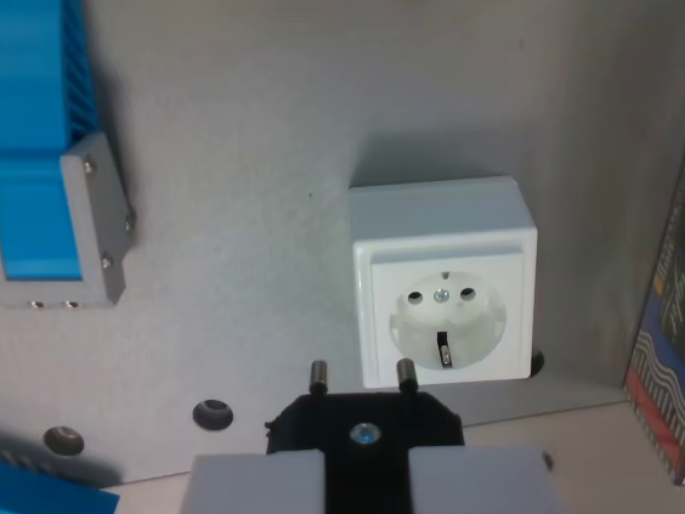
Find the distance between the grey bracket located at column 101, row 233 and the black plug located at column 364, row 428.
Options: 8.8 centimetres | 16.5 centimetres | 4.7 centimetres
16.5 centimetres
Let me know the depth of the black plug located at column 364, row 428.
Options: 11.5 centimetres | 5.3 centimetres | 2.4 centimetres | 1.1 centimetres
11.5 centimetres
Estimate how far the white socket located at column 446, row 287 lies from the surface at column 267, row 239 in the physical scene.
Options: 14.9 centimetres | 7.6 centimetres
7.6 centimetres
